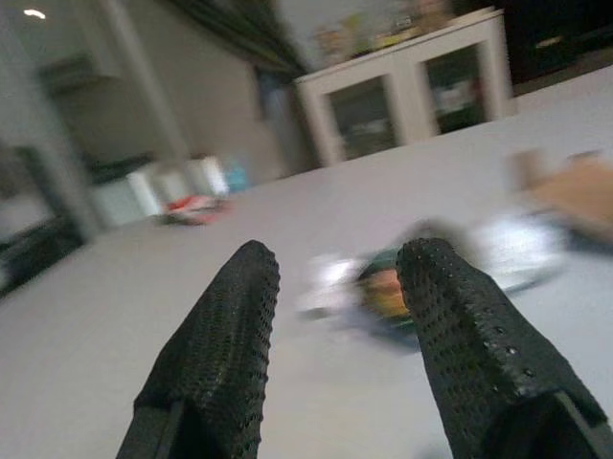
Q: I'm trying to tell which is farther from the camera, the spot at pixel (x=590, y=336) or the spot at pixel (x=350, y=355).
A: the spot at pixel (x=350, y=355)
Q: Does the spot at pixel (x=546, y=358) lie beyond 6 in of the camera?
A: no
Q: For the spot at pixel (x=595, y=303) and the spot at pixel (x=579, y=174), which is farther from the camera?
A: the spot at pixel (x=579, y=174)
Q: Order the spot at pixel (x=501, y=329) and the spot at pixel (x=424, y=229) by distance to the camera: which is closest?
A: the spot at pixel (x=501, y=329)
